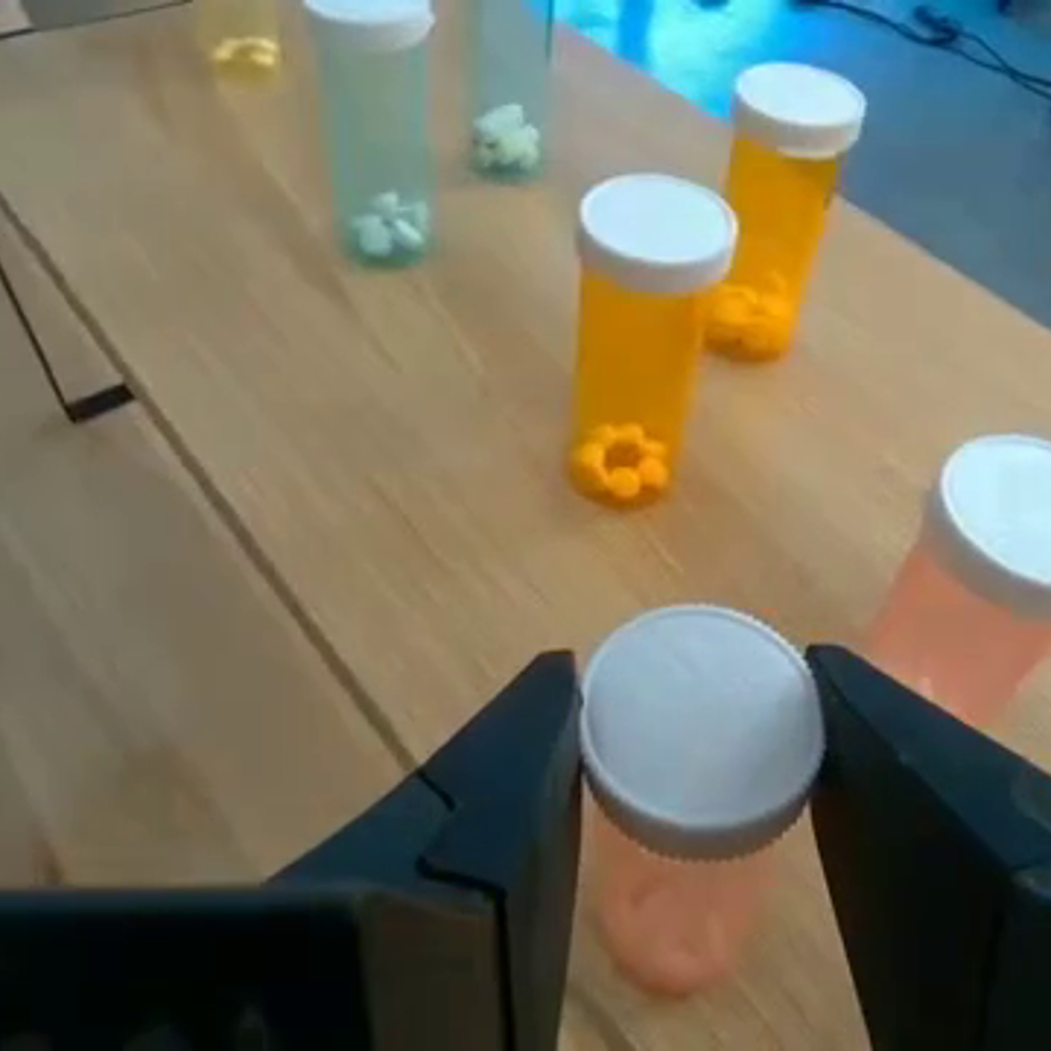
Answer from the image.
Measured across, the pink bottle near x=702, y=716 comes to 2 centimetres.
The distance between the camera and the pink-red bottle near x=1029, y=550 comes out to 13 centimetres.
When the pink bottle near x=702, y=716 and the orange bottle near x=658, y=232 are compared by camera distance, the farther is the orange bottle.
